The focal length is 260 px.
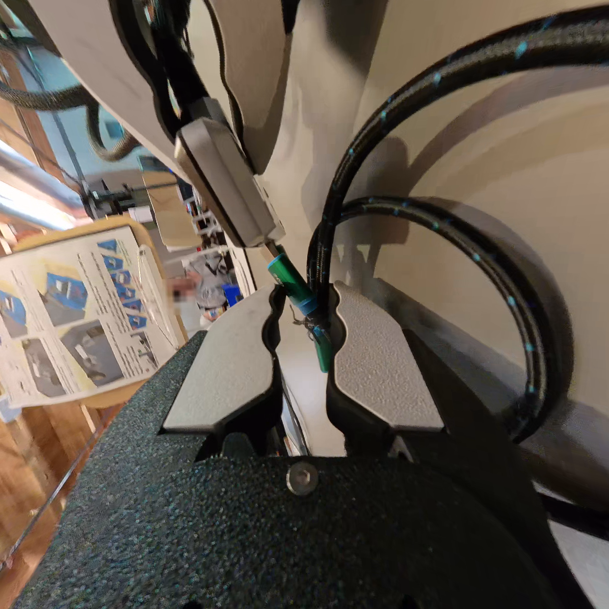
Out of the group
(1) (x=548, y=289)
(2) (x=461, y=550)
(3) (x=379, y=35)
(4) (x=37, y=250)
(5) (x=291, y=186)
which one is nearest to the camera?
(2) (x=461, y=550)

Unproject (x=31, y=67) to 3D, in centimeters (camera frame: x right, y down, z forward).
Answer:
(-502.1, -436.1, 470.6)

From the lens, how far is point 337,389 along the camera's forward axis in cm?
7.2

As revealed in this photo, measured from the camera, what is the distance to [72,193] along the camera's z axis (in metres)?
4.38

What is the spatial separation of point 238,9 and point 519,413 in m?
0.15

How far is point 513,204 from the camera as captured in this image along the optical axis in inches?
2.74

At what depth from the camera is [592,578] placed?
8.1cm

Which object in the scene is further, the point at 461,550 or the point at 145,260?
the point at 145,260

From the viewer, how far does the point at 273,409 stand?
73 millimetres

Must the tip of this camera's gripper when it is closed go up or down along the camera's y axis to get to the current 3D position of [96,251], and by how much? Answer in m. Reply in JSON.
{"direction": "up", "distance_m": 0.086}

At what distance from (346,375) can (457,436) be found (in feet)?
0.10

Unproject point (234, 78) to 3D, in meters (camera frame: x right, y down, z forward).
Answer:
(-0.025, -0.081, 0.091)

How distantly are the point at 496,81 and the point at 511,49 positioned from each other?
2.3 cm

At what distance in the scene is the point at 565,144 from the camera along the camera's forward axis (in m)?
0.06

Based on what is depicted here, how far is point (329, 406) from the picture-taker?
0.250 feet

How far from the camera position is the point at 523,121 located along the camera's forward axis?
0.205 ft

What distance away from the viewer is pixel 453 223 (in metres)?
0.08

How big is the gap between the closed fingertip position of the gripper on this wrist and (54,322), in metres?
0.57

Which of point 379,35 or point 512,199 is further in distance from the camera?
point 379,35

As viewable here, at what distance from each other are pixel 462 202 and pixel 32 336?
2.293ft

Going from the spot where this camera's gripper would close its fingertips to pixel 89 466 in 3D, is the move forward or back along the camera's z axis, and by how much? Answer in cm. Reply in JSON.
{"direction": "back", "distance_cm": 8.9}

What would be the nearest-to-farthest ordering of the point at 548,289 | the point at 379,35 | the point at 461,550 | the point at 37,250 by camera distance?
1. the point at 461,550
2. the point at 548,289
3. the point at 379,35
4. the point at 37,250

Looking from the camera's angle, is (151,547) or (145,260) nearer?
(151,547)

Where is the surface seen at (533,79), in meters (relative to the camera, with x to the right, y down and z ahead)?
(0.052, -0.052, 0.059)

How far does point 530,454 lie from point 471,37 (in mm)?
127

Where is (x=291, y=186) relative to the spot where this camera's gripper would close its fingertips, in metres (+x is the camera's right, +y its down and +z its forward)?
(-0.009, -0.079, 0.049)

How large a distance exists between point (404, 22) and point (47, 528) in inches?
177.94
